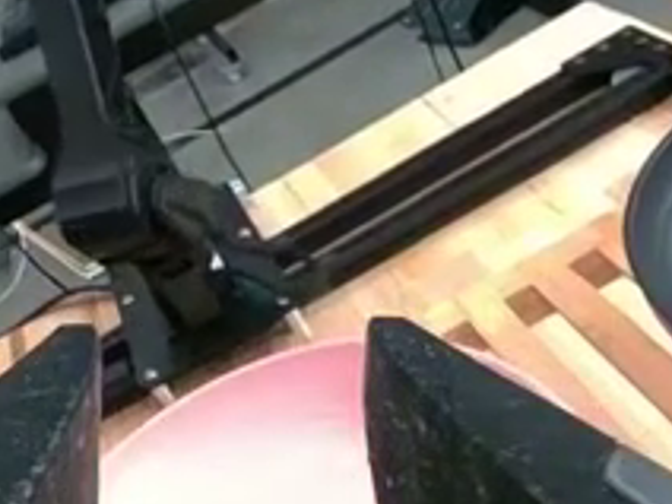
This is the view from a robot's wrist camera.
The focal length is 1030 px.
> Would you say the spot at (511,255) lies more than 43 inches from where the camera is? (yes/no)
no
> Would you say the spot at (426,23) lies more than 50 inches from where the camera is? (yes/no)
yes
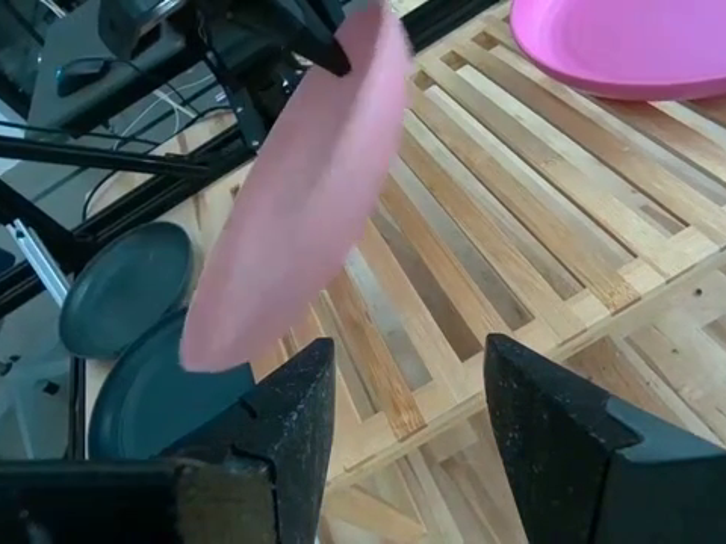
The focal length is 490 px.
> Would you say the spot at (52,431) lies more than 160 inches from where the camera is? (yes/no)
no
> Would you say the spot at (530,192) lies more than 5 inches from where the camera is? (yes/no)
yes
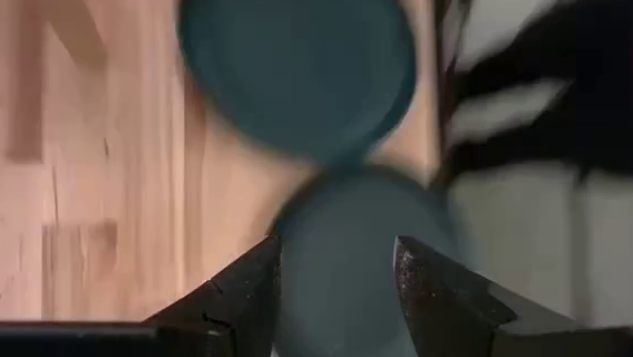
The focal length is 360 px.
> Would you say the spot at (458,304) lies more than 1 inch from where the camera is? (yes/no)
yes
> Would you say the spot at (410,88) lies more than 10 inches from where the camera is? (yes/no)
yes
